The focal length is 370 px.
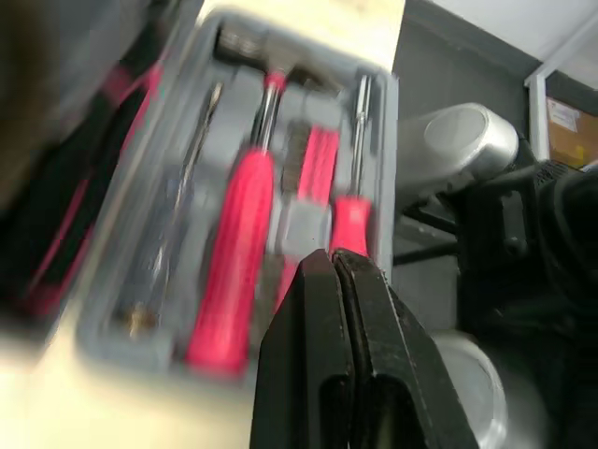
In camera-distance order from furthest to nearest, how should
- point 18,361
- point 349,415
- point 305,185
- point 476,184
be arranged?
point 476,184 > point 305,185 > point 18,361 > point 349,415

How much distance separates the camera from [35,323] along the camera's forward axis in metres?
0.129

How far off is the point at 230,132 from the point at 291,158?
0.108 ft

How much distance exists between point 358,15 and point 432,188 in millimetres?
162

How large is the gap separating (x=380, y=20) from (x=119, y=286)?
0.263 m

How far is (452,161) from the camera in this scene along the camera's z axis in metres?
0.319

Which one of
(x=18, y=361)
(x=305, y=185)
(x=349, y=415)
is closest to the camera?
(x=349, y=415)

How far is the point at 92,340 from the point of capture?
131 millimetres

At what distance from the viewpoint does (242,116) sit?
0.187 metres

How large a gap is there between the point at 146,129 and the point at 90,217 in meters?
0.049

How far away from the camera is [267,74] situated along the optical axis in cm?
20.2

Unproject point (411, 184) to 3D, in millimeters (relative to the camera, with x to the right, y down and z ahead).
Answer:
(106, -38, 355)

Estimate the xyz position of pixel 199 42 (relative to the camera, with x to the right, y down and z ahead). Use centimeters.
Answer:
(-5.5, -9.7, 19.5)

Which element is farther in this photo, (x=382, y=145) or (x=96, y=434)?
(x=382, y=145)

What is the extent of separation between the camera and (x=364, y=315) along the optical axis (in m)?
0.065

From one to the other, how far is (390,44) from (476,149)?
112mm

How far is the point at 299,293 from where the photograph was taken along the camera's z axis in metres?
0.073

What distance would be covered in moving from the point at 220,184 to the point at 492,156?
0.243 meters

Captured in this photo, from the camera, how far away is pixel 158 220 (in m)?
0.153

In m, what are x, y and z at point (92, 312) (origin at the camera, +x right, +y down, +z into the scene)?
(-0.076, 0.032, 0.133)

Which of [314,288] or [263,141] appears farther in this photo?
[263,141]

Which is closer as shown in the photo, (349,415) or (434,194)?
(349,415)

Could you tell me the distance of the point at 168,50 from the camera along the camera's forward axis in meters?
0.181
